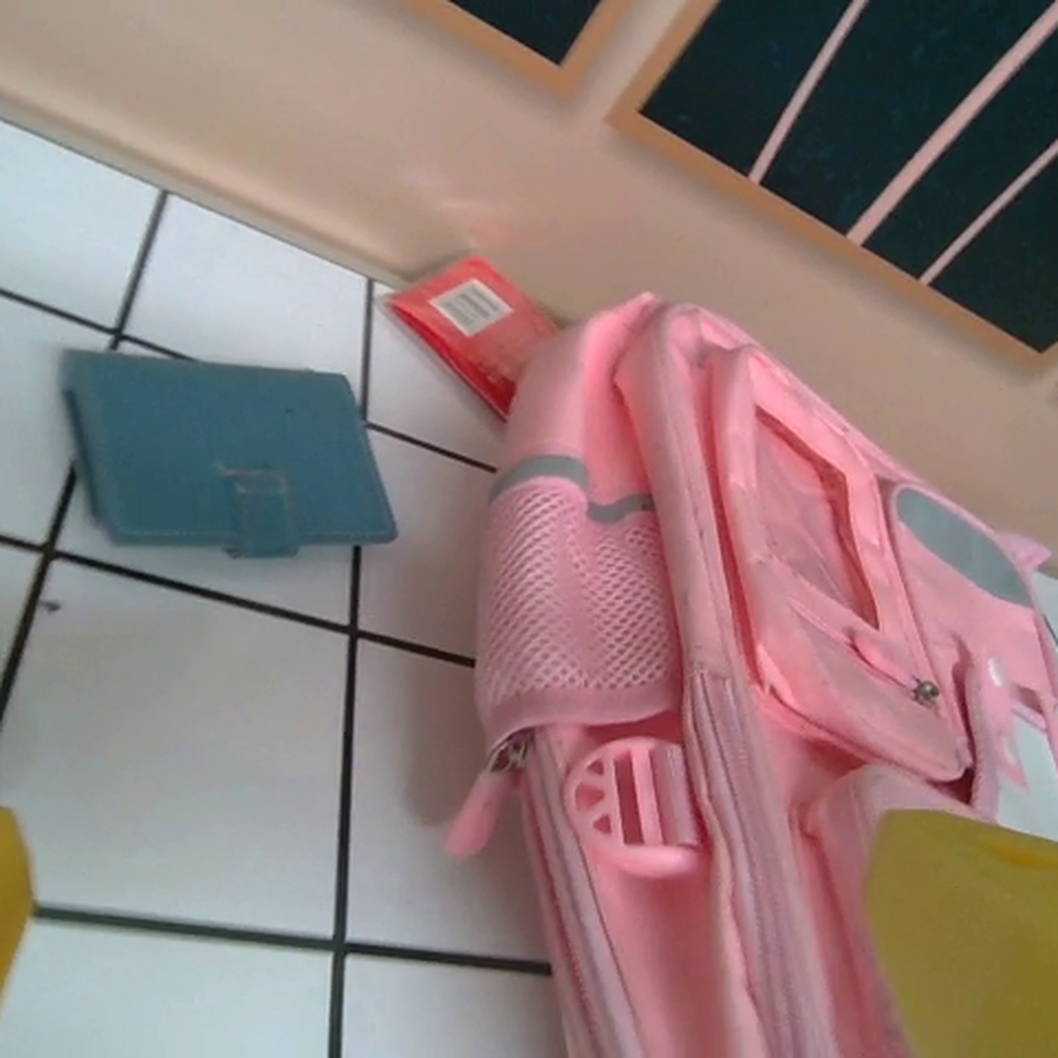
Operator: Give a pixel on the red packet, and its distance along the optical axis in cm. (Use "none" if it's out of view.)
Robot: x=479, y=327, 42 centimetres
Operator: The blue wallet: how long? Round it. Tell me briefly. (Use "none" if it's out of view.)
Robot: Around 11 centimetres long.
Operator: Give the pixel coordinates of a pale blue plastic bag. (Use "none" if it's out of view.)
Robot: none
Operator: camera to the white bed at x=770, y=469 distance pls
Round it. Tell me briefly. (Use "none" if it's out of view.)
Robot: none
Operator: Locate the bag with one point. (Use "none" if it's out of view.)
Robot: x=770, y=596
